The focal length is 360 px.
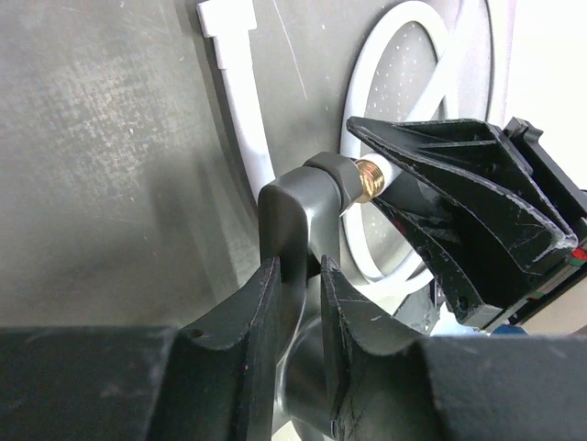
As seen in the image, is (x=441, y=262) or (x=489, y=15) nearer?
(x=441, y=262)

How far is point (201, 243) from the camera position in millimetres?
181

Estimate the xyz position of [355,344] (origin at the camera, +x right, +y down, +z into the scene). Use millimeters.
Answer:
(11, 23, 66)

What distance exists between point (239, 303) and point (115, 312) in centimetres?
8.7

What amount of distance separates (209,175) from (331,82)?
0.368ft

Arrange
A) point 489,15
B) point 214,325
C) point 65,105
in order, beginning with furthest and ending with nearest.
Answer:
1. point 489,15
2. point 65,105
3. point 214,325

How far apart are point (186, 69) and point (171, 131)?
28 millimetres

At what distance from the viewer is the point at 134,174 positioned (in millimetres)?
149

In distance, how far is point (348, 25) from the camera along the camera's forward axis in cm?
23.9

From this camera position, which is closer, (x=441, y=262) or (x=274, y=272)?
(x=274, y=272)

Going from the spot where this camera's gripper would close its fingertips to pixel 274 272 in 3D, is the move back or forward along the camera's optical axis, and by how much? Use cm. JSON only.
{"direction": "back", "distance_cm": 2.0}

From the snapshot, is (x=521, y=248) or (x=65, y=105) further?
(x=521, y=248)

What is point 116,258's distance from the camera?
14.9 cm

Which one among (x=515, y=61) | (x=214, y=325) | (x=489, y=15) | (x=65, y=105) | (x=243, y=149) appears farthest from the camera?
(x=515, y=61)

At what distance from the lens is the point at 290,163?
0.221 meters

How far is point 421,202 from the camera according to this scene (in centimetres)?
20.9

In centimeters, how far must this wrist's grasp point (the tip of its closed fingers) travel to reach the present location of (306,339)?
3.2

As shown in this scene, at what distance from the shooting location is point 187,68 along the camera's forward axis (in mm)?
157

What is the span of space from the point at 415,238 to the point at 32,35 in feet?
0.618

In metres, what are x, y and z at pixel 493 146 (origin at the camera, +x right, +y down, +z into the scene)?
(0.105, -0.040, 0.191)

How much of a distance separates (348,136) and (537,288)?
0.145 metres

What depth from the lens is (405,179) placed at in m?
0.222

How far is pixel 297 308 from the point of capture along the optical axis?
148 millimetres

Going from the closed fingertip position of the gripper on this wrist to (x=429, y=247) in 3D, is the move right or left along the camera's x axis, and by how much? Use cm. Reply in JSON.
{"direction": "right", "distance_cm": 7.1}

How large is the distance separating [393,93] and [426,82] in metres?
0.071

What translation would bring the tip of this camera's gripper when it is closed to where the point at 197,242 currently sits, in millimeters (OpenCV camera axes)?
(-51, -9, 30)

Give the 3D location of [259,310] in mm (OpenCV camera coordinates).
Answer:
(-10, 23, 93)
